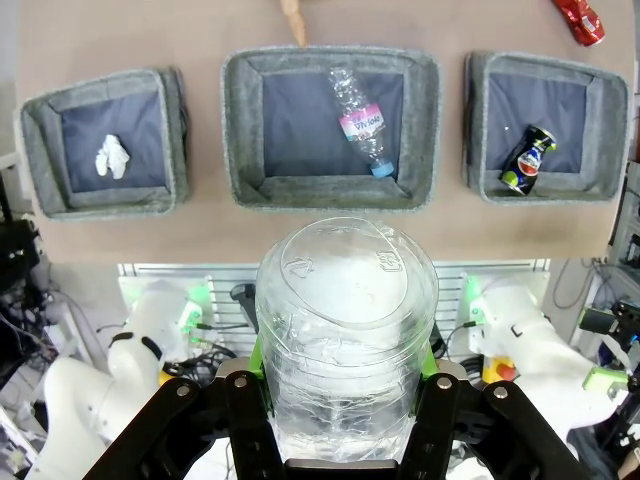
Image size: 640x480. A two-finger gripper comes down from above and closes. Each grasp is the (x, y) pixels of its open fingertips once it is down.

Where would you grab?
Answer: [[334, 129], [386, 114]]

